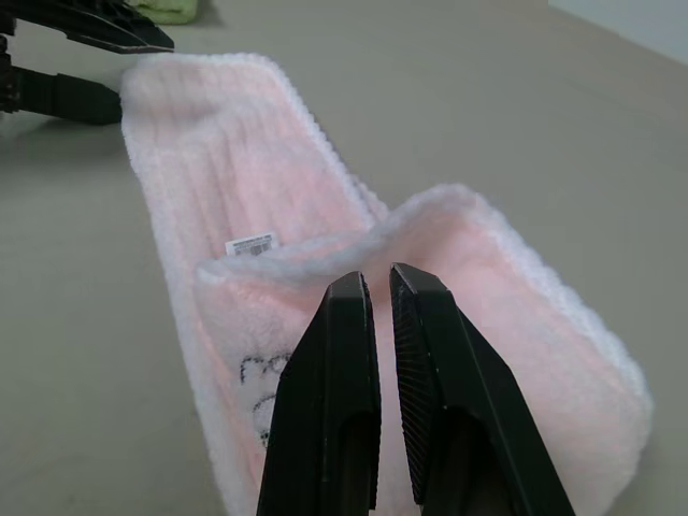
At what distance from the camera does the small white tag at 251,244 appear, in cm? Close to 19.5 cm.
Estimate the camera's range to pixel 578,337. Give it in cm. Roughly 14.0 cm from the viewpoint.
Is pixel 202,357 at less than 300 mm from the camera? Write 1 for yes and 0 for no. 1
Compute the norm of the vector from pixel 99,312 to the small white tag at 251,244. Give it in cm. Approximately 6.9 cm.
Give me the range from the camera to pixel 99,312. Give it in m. Roughly 0.174 m.
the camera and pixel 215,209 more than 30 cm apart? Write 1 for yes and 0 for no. 0
